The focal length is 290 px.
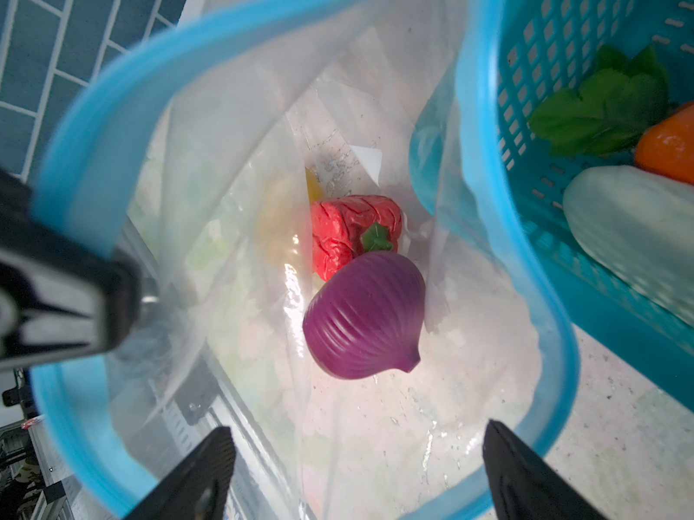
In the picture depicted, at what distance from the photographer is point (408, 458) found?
243mm

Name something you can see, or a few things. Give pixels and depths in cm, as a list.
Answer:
- red pepper (349, 230): 19.2 cm
- purple onion (365, 318): 13.8 cm

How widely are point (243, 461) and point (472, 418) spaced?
10.10 inches

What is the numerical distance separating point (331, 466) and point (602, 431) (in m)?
0.223

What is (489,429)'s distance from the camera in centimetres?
8.6

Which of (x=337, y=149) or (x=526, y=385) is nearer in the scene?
(x=526, y=385)

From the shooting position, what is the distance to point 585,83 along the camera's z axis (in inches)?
6.11

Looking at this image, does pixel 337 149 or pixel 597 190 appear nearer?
pixel 597 190

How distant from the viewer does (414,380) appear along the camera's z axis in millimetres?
243

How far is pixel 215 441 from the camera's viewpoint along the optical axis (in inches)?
3.27

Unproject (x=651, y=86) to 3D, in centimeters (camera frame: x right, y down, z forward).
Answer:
(15.6, -8.3, 14.9)

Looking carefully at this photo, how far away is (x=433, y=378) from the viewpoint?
0.235 meters

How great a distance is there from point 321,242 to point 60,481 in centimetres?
77.1

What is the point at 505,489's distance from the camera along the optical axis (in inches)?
2.99

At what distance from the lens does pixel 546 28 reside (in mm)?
138

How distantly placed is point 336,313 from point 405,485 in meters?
0.197

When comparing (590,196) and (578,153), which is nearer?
(590,196)

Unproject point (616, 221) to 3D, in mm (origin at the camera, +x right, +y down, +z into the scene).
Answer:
(140, -19, 150)
